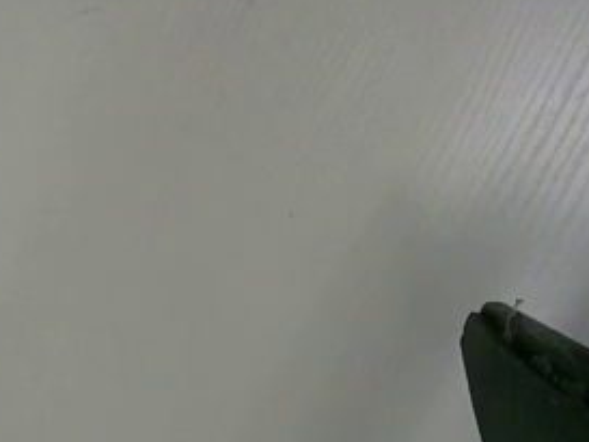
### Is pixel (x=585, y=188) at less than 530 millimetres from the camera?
yes

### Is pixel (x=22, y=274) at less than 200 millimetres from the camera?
no

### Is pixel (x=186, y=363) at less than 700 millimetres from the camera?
yes

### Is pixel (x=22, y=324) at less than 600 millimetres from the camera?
yes

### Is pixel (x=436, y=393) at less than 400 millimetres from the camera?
yes

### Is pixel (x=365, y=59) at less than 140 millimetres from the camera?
no

